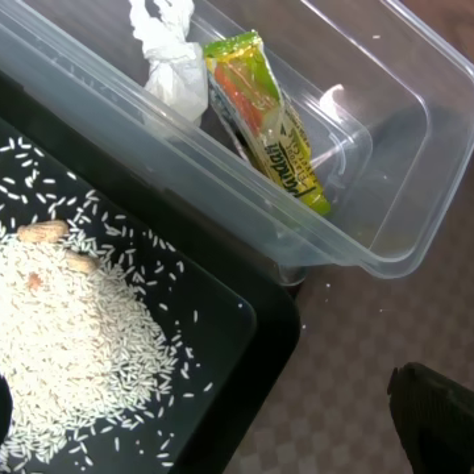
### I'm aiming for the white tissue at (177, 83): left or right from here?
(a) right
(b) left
(b)

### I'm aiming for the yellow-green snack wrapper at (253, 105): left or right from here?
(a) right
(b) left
(a)

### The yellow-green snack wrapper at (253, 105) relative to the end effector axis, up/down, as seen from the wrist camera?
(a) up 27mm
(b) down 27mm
(a)

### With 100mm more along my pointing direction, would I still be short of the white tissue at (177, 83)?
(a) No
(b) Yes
(b)

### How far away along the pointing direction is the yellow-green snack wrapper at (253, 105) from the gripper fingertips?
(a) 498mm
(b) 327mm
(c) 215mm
(c)

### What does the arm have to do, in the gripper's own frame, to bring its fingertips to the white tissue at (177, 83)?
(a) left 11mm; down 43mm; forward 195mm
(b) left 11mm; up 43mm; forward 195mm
(b)

